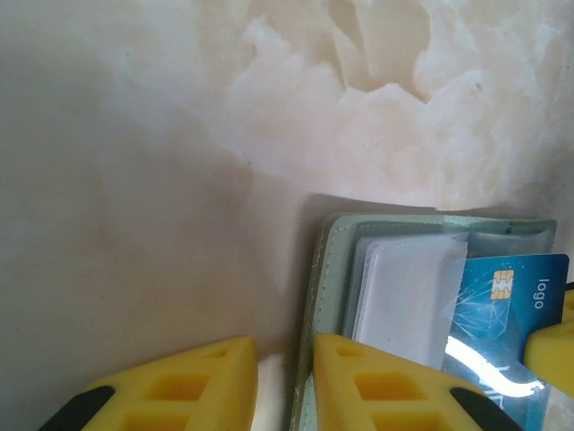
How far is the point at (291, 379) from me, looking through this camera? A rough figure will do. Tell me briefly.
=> It's 4 inches away.
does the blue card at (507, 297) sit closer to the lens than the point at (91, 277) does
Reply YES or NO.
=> NO
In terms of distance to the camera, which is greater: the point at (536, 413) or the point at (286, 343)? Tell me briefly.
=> The point at (536, 413) sits farther back.
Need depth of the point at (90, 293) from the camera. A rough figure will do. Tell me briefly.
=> Roughly 3 inches from the viewpoint.
